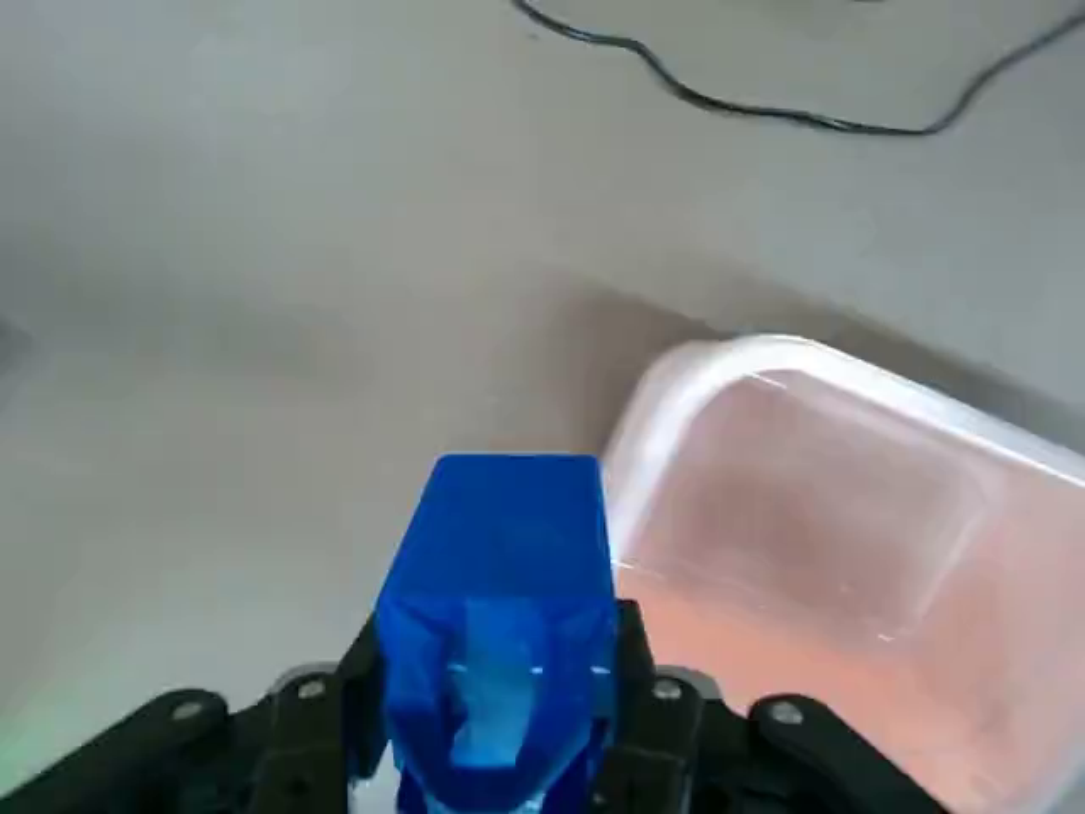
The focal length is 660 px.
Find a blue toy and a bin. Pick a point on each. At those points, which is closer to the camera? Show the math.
Blue toy: at (497, 618), depth ≈ 11.8 cm
Bin: at (848, 543), depth ≈ 49.6 cm
Comparison: 11.8 < 49.6
Closer: blue toy
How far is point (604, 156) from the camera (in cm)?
41.0
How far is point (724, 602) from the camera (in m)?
0.504
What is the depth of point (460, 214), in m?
0.415
